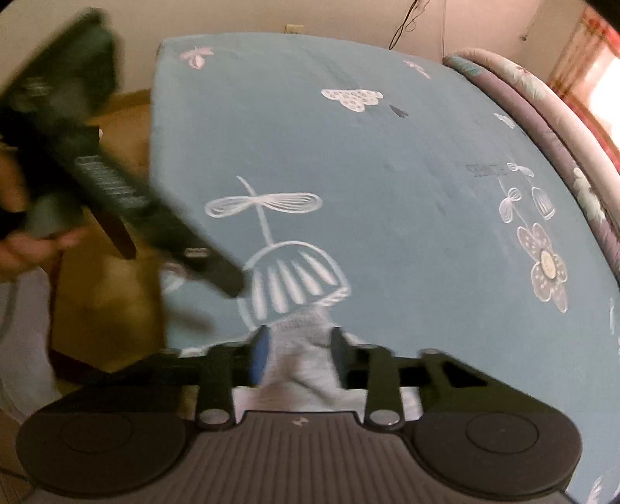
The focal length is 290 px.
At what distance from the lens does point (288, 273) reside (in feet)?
0.867

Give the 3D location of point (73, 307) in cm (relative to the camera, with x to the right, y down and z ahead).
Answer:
(-64.2, 10.7, 59.1)

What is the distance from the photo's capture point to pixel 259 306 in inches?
9.64

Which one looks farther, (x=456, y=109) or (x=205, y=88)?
(x=456, y=109)

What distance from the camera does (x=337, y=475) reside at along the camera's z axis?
40 mm

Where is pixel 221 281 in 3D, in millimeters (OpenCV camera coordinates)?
(-44, 7, 143)

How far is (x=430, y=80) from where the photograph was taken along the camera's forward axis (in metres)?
0.588

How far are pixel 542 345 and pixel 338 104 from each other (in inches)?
19.02

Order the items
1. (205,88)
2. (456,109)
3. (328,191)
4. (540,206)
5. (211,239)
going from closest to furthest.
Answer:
(211,239)
(328,191)
(205,88)
(540,206)
(456,109)

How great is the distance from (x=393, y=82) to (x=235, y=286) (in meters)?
0.592

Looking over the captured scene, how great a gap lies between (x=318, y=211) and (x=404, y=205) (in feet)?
0.380

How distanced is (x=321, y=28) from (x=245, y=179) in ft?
3.686

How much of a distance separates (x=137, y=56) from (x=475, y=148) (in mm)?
1263

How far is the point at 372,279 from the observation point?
0.280 m

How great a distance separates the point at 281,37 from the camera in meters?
0.518

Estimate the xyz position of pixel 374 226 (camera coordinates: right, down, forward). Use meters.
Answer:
(0.074, -0.045, 0.310)

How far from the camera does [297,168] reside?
0.324m

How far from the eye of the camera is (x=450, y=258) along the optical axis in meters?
0.317

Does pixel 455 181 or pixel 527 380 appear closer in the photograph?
pixel 527 380

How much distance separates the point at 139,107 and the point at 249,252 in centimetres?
116.4

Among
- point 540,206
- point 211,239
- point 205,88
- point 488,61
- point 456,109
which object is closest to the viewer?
point 211,239

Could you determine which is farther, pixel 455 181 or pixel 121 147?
pixel 121 147

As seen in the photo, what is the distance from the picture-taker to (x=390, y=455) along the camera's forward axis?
44 mm
